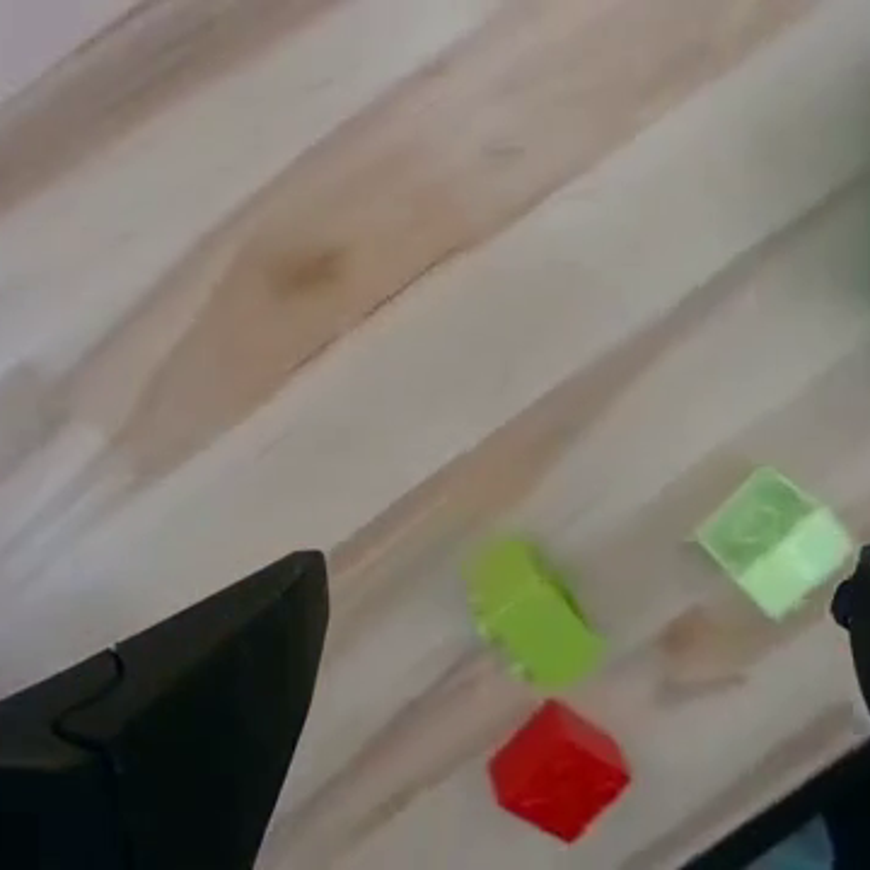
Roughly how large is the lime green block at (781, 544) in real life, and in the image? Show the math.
True size ≈ 3.7 cm
Edges: (732, 495), (821, 584)
Size in the image = √((821 - 732)² + (584 - 495)²) = 126 px
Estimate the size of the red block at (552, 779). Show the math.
True size ≈ 3.7 cm
Edges: (518, 816), (599, 729)
Size in the image = √((599 - 518)² + (816 - 729)²) = 119 px
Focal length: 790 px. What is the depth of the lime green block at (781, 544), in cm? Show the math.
Distance = focal length · true size / size in the image = 790 · 3.7 / 126 = 23.2 cm
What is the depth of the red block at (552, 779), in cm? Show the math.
Distance = focal length · true size / size in the image = 790 · 3.7 / 119 = 24.6 cm
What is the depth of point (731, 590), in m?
0.255
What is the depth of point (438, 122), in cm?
19.0
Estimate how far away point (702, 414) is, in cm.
23.2
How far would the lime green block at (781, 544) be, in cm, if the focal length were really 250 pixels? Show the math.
Distance = focal length · true size / size in the image = 250 · 3.7 / 126 = 7.3 cm
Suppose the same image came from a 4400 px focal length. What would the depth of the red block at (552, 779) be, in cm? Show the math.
Distance = focal length · true size / size in the image = 4400 · 3.7 / 119 = 136.8 cm
